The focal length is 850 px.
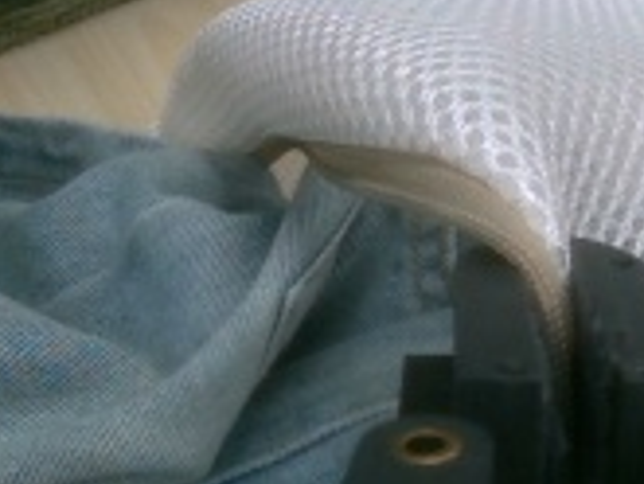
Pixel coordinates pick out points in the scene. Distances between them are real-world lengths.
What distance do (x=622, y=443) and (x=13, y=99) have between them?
268 millimetres

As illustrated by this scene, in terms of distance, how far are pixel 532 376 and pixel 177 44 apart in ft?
0.867

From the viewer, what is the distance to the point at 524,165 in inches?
4.46

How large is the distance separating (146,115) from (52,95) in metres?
0.031

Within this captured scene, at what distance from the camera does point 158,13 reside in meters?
0.327

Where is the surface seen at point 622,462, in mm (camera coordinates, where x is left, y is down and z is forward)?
(-28, 21, 76)

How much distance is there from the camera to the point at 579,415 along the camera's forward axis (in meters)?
0.087

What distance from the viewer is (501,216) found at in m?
0.111

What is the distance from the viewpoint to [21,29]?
0.313 metres

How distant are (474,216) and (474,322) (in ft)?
0.096

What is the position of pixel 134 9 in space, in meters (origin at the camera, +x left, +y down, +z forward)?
(0.067, -0.085, 0.327)

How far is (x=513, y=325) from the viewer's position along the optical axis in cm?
8.8

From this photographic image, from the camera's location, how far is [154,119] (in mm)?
299

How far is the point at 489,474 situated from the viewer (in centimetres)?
6.6

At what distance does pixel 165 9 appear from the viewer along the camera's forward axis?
0.328m

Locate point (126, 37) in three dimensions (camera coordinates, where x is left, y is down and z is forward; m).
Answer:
(0.068, -0.073, 0.319)
